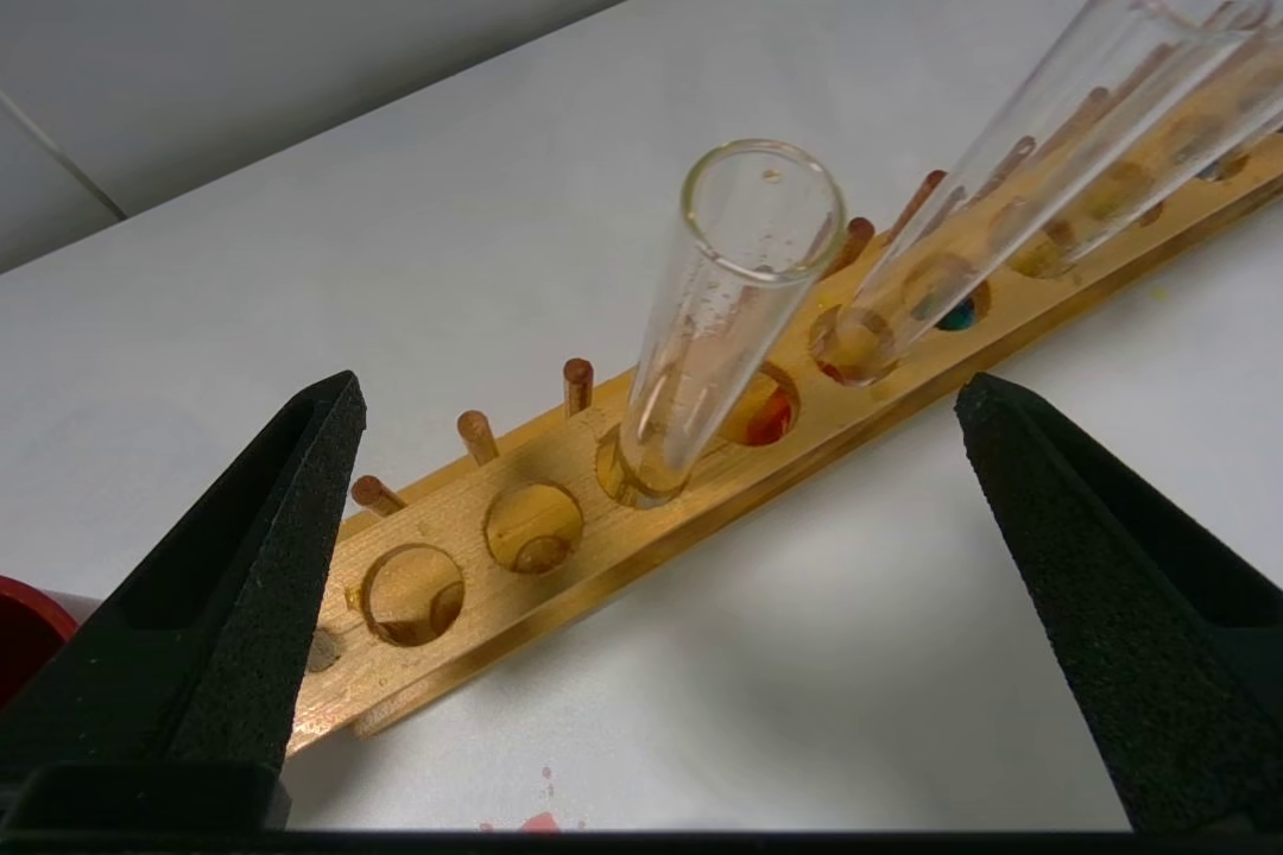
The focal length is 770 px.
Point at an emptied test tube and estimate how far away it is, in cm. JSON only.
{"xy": [1137, 49], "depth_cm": 9.6}
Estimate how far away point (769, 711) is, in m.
0.242
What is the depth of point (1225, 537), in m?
0.261
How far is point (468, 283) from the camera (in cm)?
28.8
